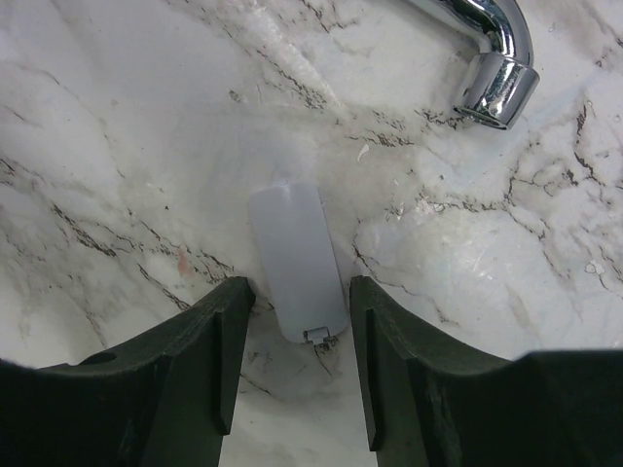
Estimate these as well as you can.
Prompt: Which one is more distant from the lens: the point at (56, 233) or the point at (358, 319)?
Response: The point at (56, 233) is further away.

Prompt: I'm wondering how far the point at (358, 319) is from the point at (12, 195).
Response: Approximately 5.6 inches.

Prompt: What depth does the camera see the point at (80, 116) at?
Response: About 5.7 inches.

